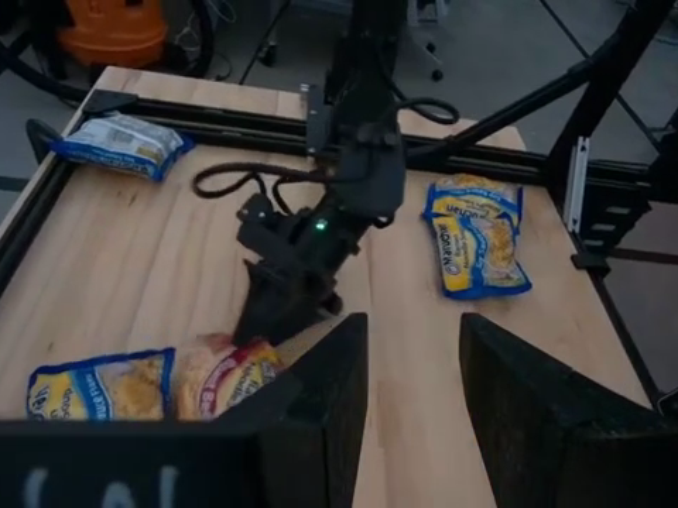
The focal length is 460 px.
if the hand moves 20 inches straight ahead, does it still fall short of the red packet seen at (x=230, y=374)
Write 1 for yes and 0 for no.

0

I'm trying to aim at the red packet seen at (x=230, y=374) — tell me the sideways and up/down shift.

left: 5.6 inches, down: 7.0 inches

